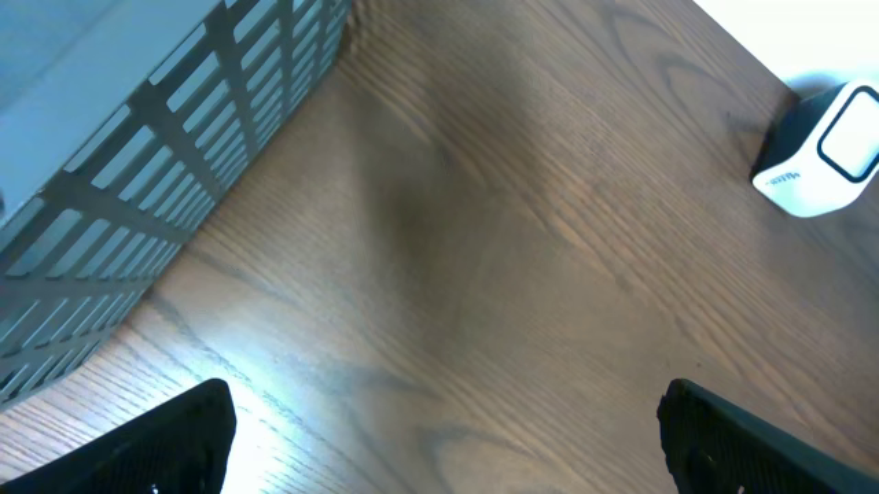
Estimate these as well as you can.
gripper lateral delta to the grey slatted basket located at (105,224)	Left: 14cm
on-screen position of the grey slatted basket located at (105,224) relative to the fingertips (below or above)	Above
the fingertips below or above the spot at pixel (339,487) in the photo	Above
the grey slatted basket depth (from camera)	19cm
